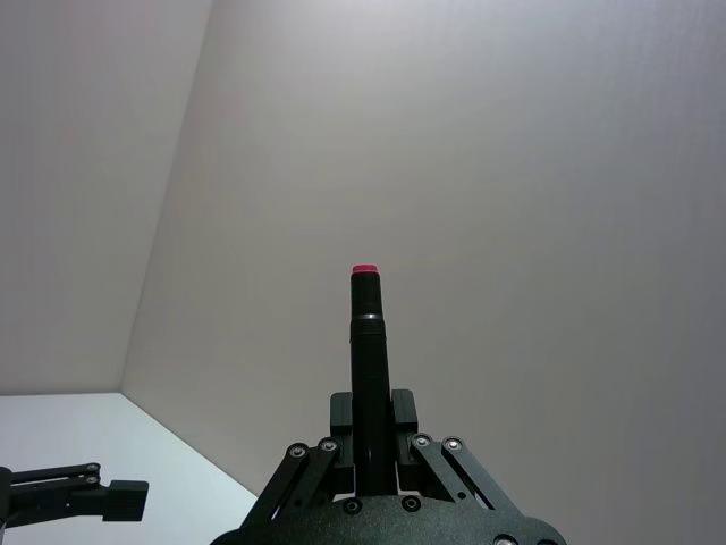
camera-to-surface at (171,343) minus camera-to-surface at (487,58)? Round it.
27 cm
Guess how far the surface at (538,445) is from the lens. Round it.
39 cm
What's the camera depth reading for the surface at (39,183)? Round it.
68 cm
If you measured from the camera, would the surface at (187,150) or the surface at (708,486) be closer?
the surface at (708,486)
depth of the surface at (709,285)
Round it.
33 cm
